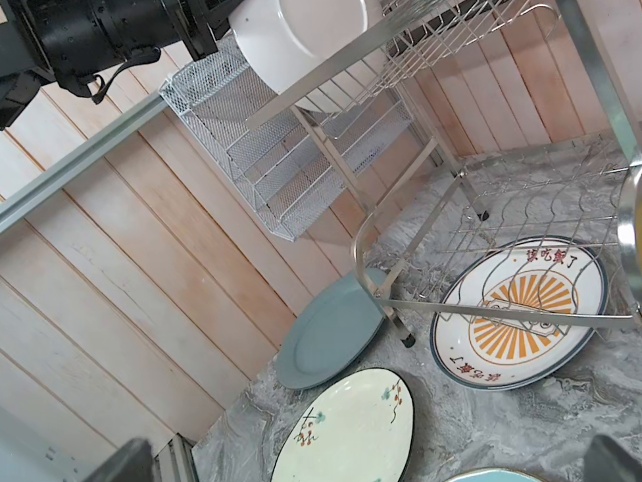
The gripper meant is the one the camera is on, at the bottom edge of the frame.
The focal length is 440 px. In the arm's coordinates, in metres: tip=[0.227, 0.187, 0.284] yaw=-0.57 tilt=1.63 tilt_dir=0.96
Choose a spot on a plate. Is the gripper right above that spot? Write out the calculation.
Plate: pixel (305, 0)
Spot straight below the gripper: below the picture
Gap right in the picture ≈ -0.002 m
Gap up in the picture ≈ 0.409 m
Picture right, in the arm's axes = (cos(yaw), sin(yaw)) = (cos(-0.57), sin(-0.57)) = (0.842, -0.540)
Picture up, in the arm's axes = (-sin(yaw), cos(yaw)) = (0.540, 0.842)
Move = gap right × picture right + gap up × picture up = -0.002 × (0.842, -0.540) + 0.409 × (0.540, 0.842) = (0.219, 0.345) m
Target = tip + move = (0.227, 0.187) + (0.219, 0.345) = (0.446, 0.532) m
Distance to move = √(0.219² + 0.345²) = 0.409 m
Lined up (within 0.02 m)? 0.409 ≥ 0.02, so no
